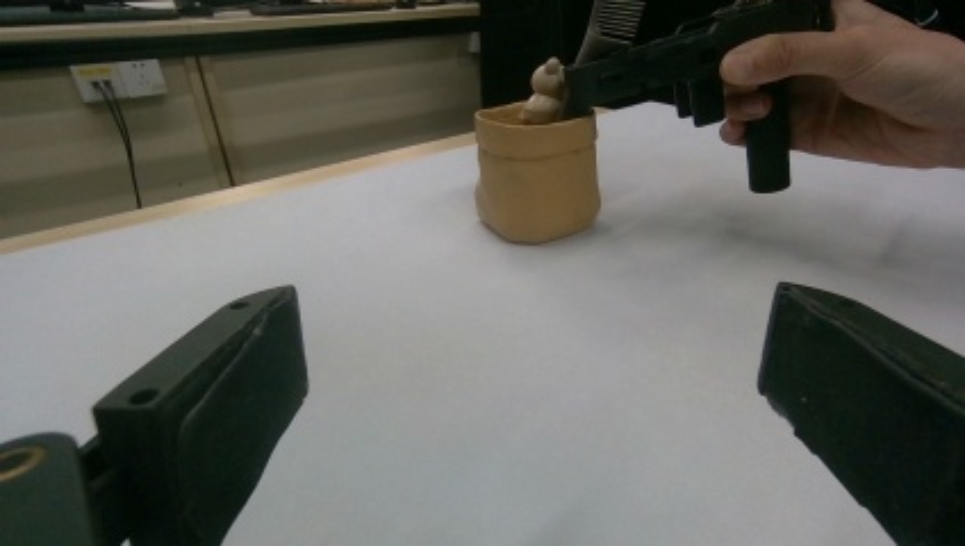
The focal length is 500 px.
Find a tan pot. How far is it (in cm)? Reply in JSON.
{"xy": [538, 187], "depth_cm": 30.3}
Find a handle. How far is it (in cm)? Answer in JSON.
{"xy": [768, 130], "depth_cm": 29.6}
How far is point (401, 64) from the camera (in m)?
1.591
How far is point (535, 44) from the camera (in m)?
1.389
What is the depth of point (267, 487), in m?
0.173
